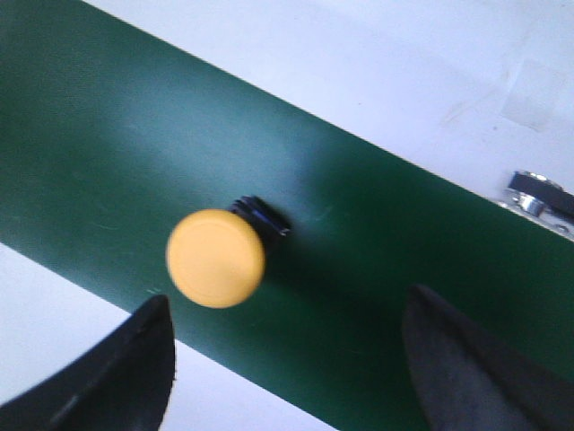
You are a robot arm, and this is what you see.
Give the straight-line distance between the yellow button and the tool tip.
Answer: 2 inches
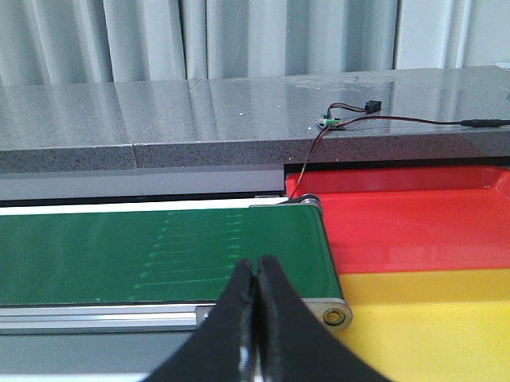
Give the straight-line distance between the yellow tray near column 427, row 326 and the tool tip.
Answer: 11 inches
